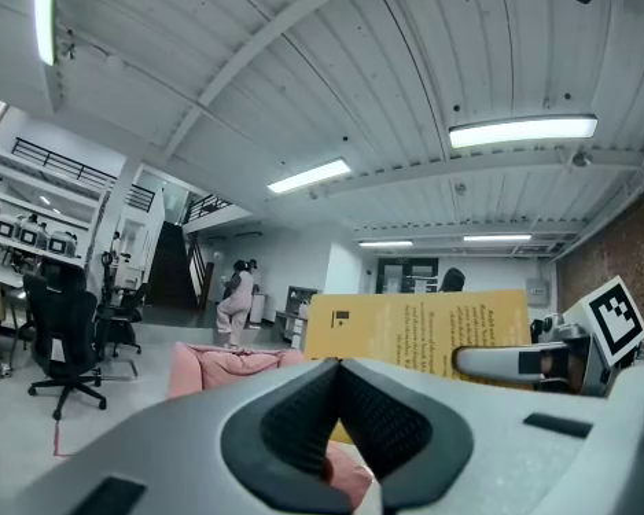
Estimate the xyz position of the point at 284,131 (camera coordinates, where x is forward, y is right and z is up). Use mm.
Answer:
(2133, -436, 1432)

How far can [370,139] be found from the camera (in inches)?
80.74

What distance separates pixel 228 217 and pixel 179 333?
2916mm

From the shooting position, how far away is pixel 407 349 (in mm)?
183

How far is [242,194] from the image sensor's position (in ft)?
12.371

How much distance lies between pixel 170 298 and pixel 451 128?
5932 mm

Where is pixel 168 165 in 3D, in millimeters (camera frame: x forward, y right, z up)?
(2675, -2391, 1414)

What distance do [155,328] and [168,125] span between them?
9.515 ft

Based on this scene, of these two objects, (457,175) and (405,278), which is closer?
(457,175)

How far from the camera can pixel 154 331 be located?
2661 millimetres

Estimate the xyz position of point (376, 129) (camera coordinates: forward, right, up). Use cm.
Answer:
(190.5, 55.4, 133.6)

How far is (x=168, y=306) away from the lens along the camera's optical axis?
4144 millimetres

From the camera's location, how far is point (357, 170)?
8.804 ft

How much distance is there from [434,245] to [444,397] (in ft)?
16.655

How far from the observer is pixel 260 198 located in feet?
13.190

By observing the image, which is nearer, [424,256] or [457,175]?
[457,175]

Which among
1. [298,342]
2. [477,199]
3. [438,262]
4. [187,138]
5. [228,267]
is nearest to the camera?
[187,138]

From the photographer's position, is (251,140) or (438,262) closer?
(251,140)

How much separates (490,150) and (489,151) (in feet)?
0.072

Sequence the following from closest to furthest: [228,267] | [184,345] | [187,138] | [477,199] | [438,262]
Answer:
[184,345] → [187,138] → [477,199] → [438,262] → [228,267]

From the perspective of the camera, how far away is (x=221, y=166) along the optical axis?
3.002 m

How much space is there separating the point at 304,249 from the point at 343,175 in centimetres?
227.8

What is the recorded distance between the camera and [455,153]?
1913mm
